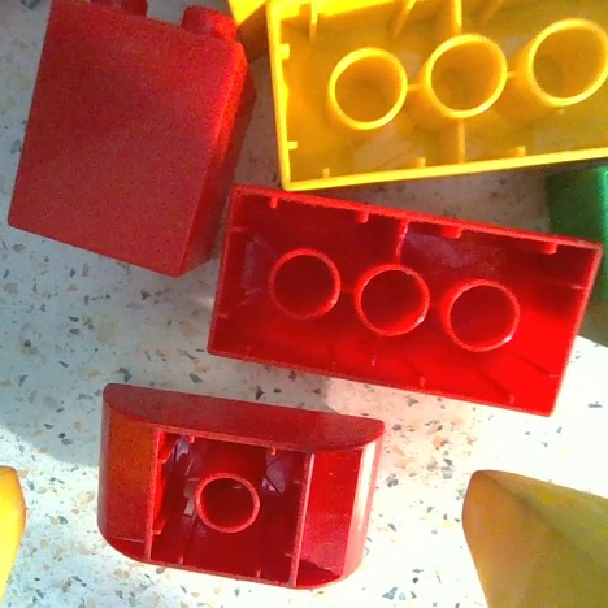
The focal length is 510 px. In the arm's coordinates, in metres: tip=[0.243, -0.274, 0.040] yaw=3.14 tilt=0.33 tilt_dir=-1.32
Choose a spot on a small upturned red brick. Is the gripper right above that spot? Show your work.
Small upturned red brick: at (240, 500)
Going straight down, the gripper lands at: (244, 475)
Offset right in the image ≈ -0.001 m
Offset up in the image ≈ -0.007 m
Image right, in the arm's axes = (cos(yaw), sin(yaw)) = (cos(3.14), sin(3.14)) = (-1.000, 0.002)
Image up, in the arm's axes = (-sin(yaw), cos(yaw)) = (-0.002, -1.000)
Move = offset right × image right + offset up × image up = -0.001 × (-1.000, 0.002) + (-0.007) × (-0.002, -1.000) = (0.001, 0.007) m
Target = tip + move = (0.243, -0.274) + (0.001, 0.007) = (0.244, -0.267) m
Length of the move = √(0.001² + 0.007²) = 0.007 m
Lined up (within 0.02 m)? 0.007 < 0.02, so yes
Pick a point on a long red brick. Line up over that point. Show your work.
Long red brick: at (403, 299)
Going straight down, the gripper lands at: (244, 475)
Offset right in the image ≈ 0.029 m
Offset up in the image ≈ 0.036 m
Image right, in the arm's axes = (cos(yaw), sin(yaw)) = (cos(3.14), sin(3.14)) = (-1.000, 0.002)
Image up, in the arm's axes = (-sin(yaw), cos(yaw)) = (-0.002, -1.000)
Move = offset right × image right + offset up × image up = 0.029 × (-1.000, 0.002) + 0.036 × (-0.002, -1.000) = (-0.029, -0.036) m
Target = tip + move = (0.243, -0.274) + (-0.029, -0.036) = (0.214, -0.310) m
Length of the move = √((-0.029)² + (-0.036)²) = 0.046 m
Lined up already (within 0.02 m)? 0.046 ≥ 0.02, so no
